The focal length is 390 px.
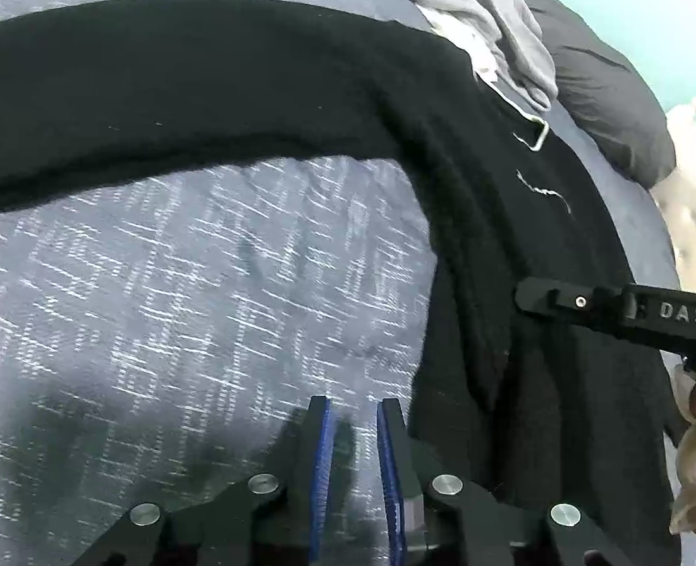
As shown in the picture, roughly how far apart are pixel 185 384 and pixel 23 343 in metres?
0.053

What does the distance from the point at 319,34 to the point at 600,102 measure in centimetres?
91.8

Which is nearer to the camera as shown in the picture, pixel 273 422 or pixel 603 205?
pixel 273 422

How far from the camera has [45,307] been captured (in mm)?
89

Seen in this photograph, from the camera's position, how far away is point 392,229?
196 mm

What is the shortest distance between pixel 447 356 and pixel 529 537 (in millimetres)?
123

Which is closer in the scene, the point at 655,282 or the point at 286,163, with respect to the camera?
the point at 286,163

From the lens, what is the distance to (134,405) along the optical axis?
96mm

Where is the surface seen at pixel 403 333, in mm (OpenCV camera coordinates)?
(25, 23, 173)

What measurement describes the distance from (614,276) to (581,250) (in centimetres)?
7.5

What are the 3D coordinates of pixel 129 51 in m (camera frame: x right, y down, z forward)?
(-0.093, -0.100, 0.125)

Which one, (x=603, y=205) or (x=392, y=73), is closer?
(x=392, y=73)

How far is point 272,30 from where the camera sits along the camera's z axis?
19.5 centimetres

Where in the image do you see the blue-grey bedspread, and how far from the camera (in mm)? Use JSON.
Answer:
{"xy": [130, 304], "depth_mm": 107}

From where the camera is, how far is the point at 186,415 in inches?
4.13

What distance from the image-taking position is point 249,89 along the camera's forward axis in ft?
0.524

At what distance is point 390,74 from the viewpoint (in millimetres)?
252

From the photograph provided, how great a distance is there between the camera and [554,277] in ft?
0.888
